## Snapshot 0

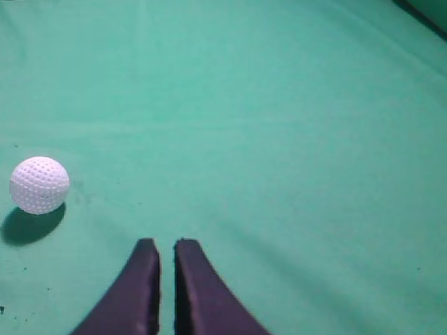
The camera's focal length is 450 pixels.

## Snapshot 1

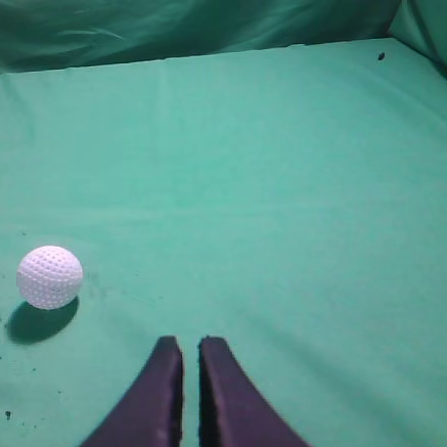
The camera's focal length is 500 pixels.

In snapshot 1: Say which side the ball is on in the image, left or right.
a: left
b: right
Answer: a
